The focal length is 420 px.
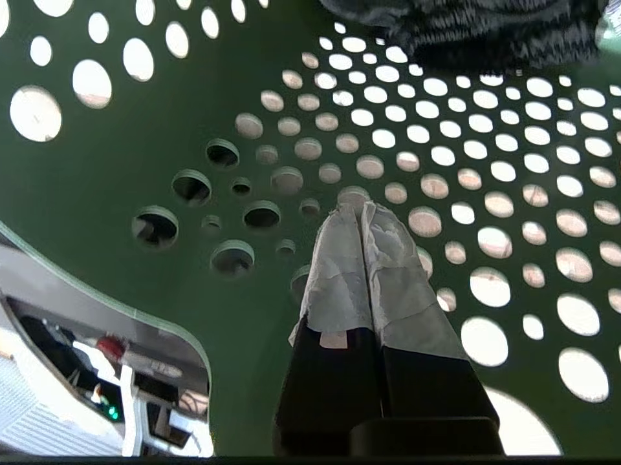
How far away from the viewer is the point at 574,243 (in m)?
0.21

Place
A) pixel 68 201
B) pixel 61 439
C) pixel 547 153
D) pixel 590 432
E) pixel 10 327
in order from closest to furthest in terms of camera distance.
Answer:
pixel 590 432 → pixel 68 201 → pixel 547 153 → pixel 10 327 → pixel 61 439

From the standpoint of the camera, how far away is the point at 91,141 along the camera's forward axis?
0.19 metres

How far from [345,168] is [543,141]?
132 millimetres

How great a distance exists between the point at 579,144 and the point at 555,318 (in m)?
0.14

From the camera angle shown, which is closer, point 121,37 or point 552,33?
point 121,37

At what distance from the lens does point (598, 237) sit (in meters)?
0.21

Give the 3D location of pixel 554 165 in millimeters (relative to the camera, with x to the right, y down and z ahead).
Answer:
(146, -41, 248)

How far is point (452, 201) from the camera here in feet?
0.74

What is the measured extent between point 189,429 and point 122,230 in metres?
0.49

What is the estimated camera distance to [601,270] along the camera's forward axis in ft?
0.65

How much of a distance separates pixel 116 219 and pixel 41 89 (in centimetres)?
6.1

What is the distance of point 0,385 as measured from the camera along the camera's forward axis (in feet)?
3.98

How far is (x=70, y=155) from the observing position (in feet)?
0.61

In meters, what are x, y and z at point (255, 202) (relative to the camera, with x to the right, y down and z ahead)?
(-0.028, -0.016, 0.216)

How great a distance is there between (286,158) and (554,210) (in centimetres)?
15.0

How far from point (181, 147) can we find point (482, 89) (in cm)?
21.3

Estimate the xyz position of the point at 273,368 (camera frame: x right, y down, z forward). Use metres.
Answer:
(-0.014, 0.052, 0.162)

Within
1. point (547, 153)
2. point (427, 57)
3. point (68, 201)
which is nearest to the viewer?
point (68, 201)

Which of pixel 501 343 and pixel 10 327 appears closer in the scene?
pixel 501 343

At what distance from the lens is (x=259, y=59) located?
27.9 cm

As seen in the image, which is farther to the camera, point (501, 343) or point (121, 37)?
point (121, 37)

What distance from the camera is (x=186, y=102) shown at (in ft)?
0.77
